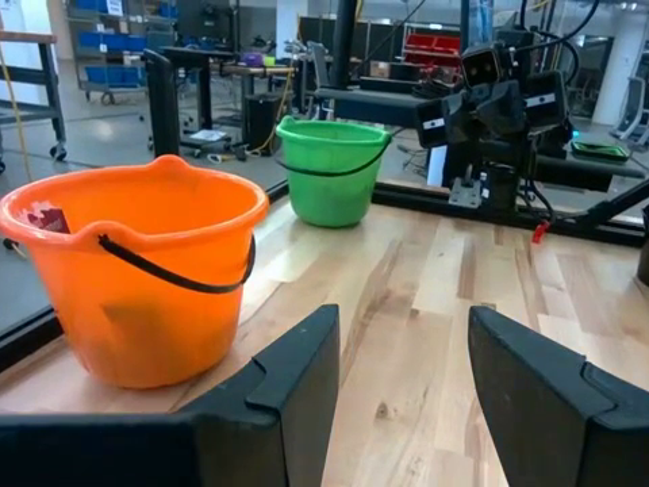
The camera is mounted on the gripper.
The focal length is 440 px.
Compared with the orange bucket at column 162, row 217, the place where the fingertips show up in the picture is lower.
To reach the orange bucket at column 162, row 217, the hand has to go left.
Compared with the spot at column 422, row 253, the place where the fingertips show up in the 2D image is lower.
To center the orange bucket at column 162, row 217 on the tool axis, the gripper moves 7.5 in left and 2.0 in down.
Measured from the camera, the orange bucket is 15.1 in away.
